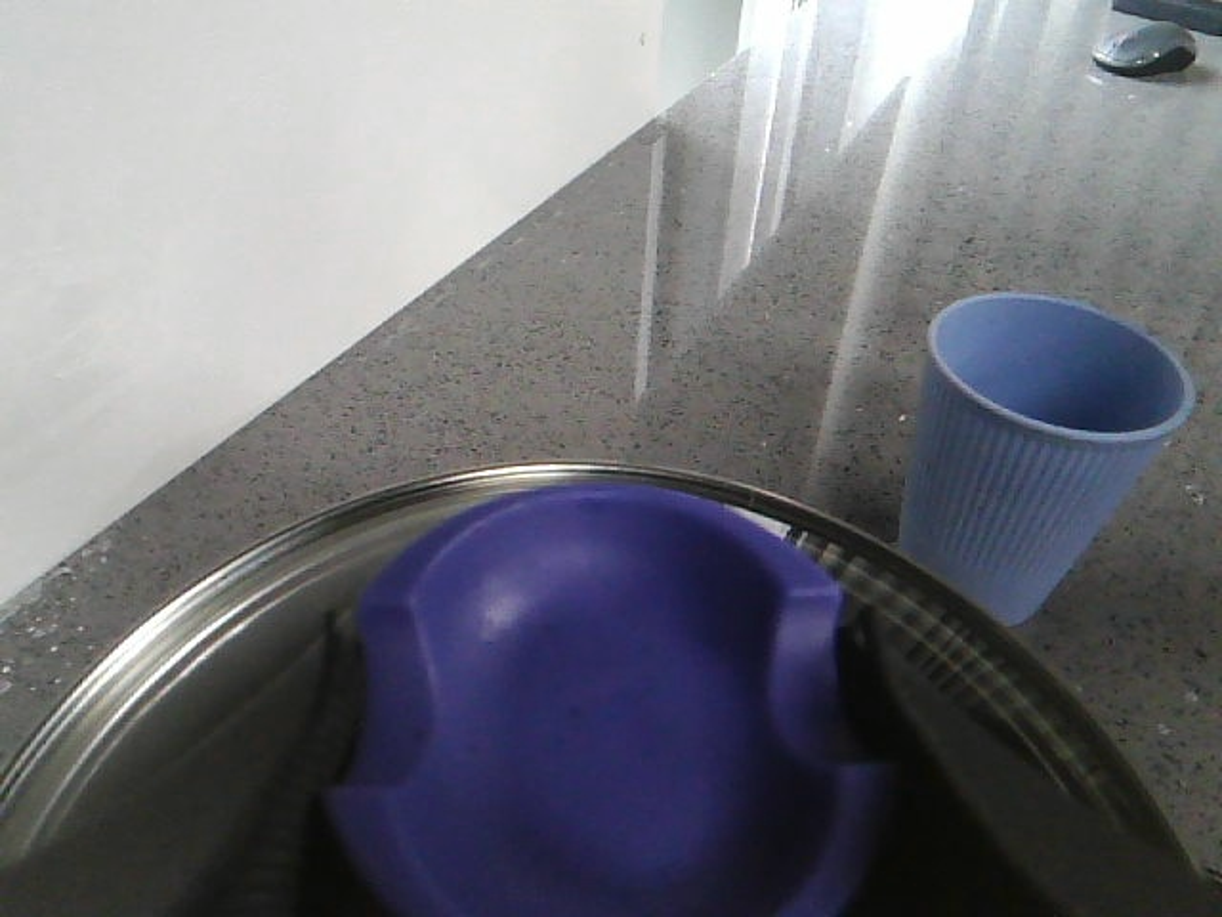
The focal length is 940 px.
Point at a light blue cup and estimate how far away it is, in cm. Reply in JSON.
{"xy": [1054, 400], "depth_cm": 35.7}
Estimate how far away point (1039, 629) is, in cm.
36.4
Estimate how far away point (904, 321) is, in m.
0.528
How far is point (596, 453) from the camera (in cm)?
42.7
